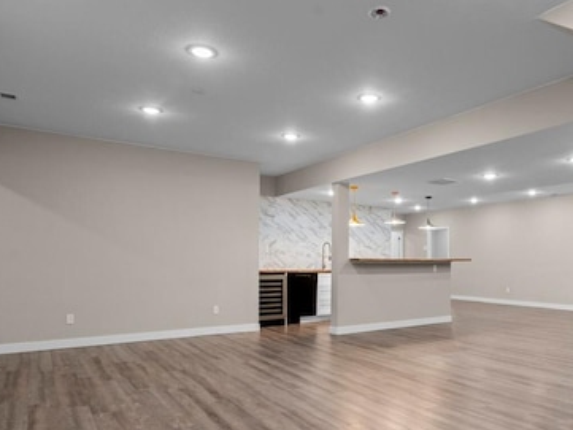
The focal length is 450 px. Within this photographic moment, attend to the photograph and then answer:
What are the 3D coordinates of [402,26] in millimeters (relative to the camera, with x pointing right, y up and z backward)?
(760, 1199, -2950)

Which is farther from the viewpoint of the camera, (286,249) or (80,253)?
(286,249)

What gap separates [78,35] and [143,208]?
3196mm

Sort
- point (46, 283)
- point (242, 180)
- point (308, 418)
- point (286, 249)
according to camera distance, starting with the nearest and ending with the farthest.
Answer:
point (308, 418)
point (46, 283)
point (242, 180)
point (286, 249)

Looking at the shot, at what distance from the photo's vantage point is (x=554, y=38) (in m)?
2.91

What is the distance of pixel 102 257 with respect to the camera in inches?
240

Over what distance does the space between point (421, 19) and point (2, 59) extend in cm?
311

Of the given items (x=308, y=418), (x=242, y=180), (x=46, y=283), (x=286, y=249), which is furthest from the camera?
(x=286, y=249)

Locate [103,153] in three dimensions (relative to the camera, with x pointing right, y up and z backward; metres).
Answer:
(-2.23, 0.74, -6.25)

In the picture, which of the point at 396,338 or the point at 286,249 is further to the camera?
the point at 286,249

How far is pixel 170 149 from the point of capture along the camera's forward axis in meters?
6.57

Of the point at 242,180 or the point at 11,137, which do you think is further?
the point at 242,180

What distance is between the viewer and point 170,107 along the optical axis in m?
4.81

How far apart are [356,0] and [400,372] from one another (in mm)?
3110

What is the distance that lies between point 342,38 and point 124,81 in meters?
1.99

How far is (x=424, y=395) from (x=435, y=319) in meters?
4.23

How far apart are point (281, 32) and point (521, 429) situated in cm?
300

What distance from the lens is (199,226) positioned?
668cm

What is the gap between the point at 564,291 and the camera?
27.7ft

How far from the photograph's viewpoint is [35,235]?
19.0 feet

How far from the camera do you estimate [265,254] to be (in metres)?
8.78

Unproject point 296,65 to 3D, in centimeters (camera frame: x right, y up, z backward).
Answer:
(10, 114, -367)

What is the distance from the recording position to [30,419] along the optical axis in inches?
126
